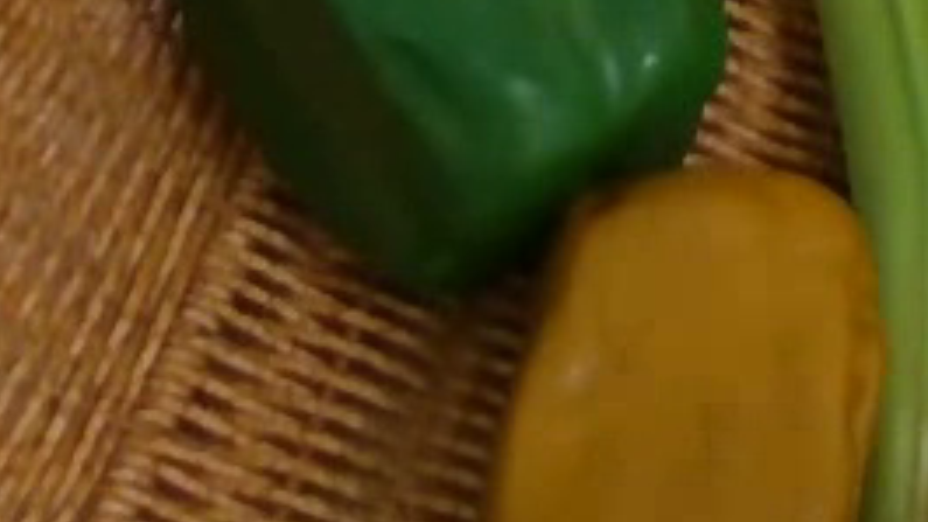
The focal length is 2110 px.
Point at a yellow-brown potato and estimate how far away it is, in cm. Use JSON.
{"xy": [691, 422], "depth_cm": 28.5}
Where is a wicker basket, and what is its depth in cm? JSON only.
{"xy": [36, 464], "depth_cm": 32.5}
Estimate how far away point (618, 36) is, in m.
0.297
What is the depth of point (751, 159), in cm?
35.8
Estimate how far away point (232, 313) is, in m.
0.339
